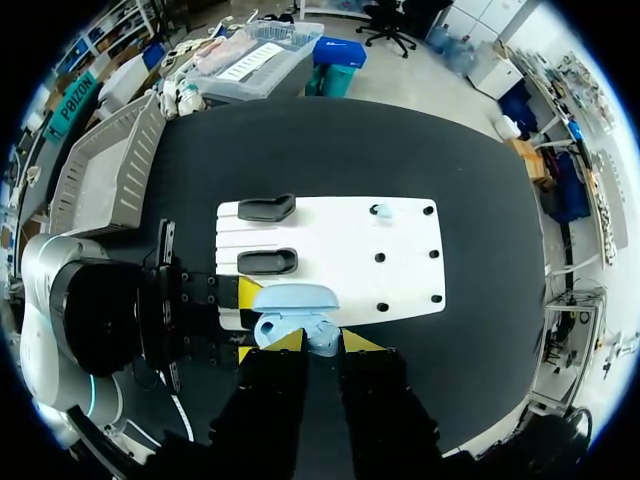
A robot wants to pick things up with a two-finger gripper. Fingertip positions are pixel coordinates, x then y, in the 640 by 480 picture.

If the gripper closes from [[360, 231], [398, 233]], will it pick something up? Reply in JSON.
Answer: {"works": false, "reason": "slips"}

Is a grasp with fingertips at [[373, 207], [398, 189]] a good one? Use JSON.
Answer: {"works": false, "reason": "finger_hits_object"}

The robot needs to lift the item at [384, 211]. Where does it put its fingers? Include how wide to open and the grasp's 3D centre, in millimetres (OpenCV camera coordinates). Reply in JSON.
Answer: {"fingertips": [[358, 213], [397, 218]], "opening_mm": 51, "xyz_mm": [67, -44, 252]}

